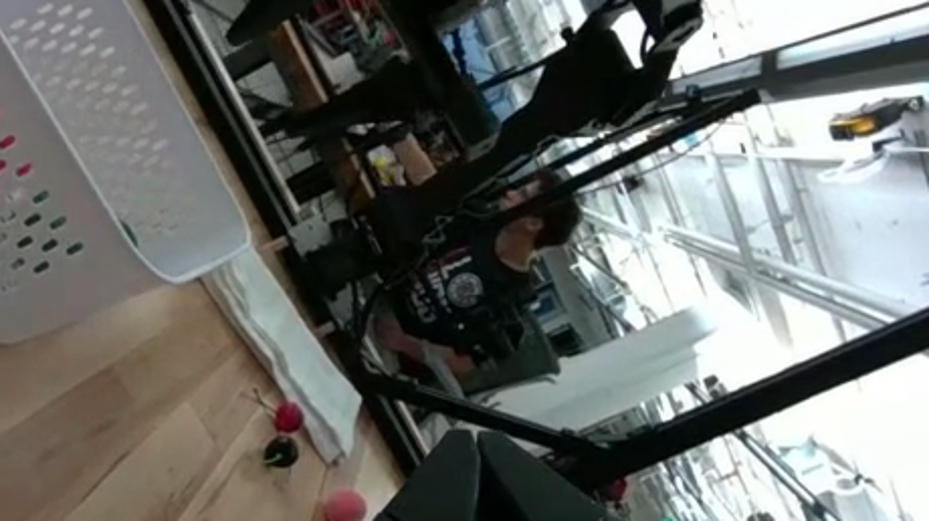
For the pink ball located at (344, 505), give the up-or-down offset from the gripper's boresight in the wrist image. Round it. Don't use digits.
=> down: twenty-four centimetres
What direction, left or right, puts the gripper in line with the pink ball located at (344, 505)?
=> left
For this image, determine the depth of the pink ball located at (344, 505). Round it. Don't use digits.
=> fifty-three centimetres
